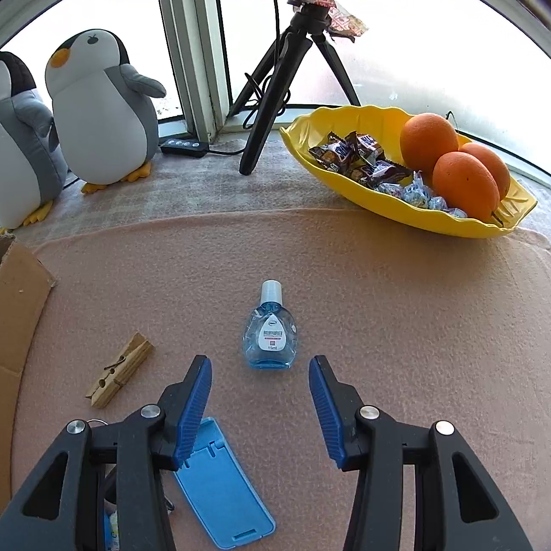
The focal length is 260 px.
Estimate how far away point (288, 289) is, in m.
0.177
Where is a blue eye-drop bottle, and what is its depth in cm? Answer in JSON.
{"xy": [271, 339], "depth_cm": 14.0}
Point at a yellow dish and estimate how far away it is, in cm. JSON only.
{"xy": [384, 123], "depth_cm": 24.3}
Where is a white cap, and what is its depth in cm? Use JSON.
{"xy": [271, 291], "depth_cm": 16.2}
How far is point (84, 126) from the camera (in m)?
0.193
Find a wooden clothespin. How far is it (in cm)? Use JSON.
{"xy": [113, 377], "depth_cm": 13.8}
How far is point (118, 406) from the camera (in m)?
0.140
